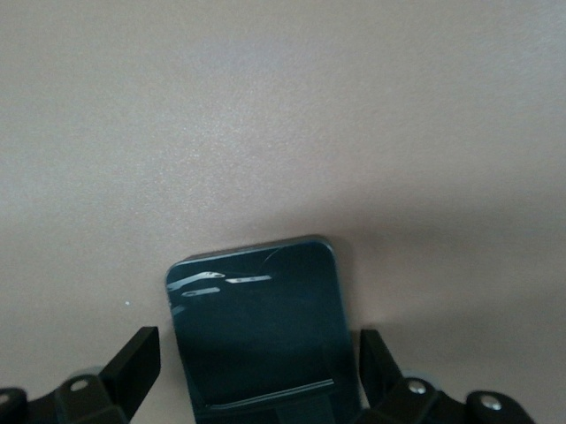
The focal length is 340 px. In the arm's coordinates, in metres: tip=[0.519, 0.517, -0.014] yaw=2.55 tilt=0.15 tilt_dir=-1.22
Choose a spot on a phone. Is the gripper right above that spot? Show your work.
Phone: at (261, 327)
Spot straight below the gripper: (262, 337)
Error right in the image ≈ 0.004 m
Error up in the image ≈ 0.014 m
Image right, in the arm's axes = (cos(yaw), sin(yaw)) = (cos(2.55), sin(2.55)) = (-0.830, 0.558)
Image up, in the arm's axes = (-sin(yaw), cos(yaw)) = (-0.558, -0.830)
Move = error right · image right + error up · image up = 0.004 · (-0.830, 0.558) + 0.014 · (-0.558, -0.830) = (-0.011, -0.009) m
Goal = tip + move = (0.519, 0.517) + (-0.011, -0.009) = (0.508, 0.508) m
Length of the move = √((-0.011)² + (-0.009)²) = 0.014 m
Lined up (within 0.02 m)? 0.014 < 0.02, so yes
